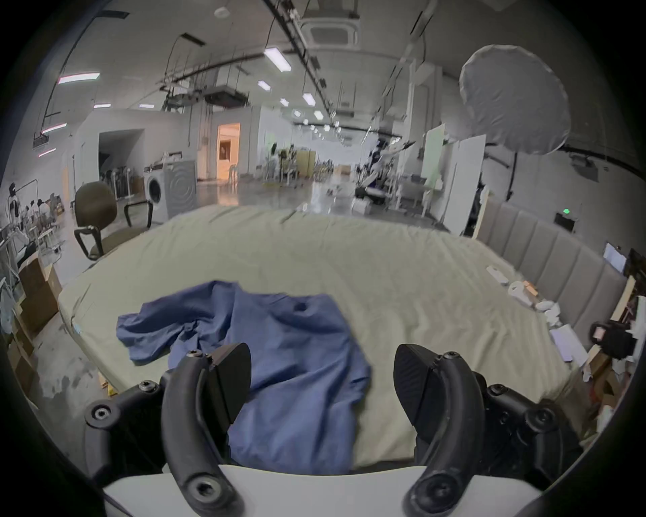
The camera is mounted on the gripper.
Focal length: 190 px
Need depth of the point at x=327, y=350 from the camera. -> 28 centimeters.
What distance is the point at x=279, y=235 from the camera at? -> 67 centimeters.
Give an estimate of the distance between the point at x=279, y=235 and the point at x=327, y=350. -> 48 centimeters.
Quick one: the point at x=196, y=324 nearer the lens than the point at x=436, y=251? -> Yes.
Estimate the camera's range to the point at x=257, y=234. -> 66 centimeters.
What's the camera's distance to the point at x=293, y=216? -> 88 centimeters.
